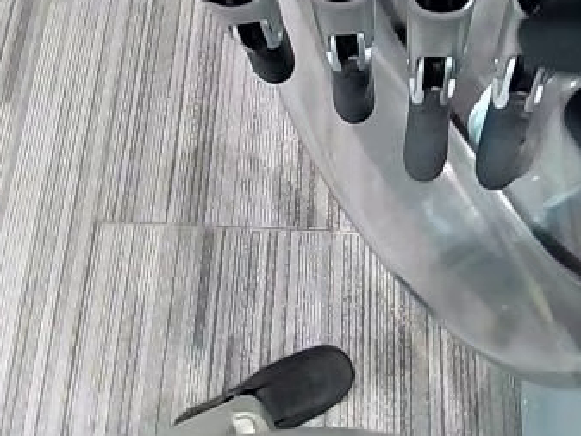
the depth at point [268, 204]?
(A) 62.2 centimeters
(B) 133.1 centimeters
A
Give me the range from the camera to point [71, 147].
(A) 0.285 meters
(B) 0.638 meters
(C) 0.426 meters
B
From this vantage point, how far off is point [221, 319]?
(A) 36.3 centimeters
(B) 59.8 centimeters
B
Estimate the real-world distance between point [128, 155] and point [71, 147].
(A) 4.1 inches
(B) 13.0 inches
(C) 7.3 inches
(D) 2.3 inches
D
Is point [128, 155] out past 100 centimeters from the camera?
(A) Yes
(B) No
B
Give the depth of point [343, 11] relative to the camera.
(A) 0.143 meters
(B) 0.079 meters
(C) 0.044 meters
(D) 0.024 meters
A
